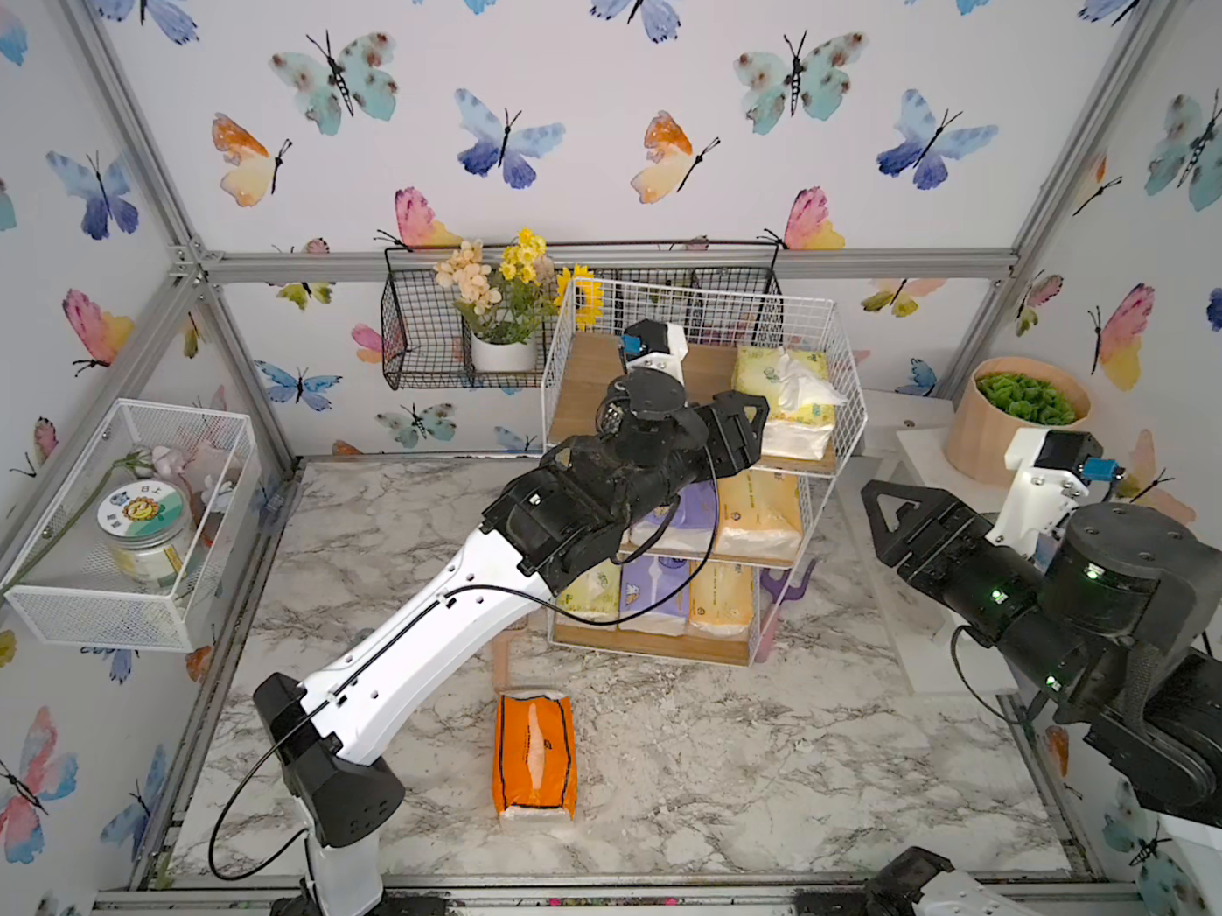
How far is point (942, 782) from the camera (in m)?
0.864
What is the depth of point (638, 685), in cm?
95.1
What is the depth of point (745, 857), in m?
0.809
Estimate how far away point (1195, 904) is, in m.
0.703
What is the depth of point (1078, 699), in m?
0.400
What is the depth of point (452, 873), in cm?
80.0
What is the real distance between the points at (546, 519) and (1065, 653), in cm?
33.3
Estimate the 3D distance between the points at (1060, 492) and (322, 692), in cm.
52.2
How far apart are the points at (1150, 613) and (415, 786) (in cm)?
78.2
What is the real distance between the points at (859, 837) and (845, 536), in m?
0.491
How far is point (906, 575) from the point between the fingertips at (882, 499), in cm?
11.0
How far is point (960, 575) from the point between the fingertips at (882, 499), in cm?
11.1
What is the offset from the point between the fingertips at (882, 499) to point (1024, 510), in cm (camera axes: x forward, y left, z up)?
-9.7, -5.3, -1.2
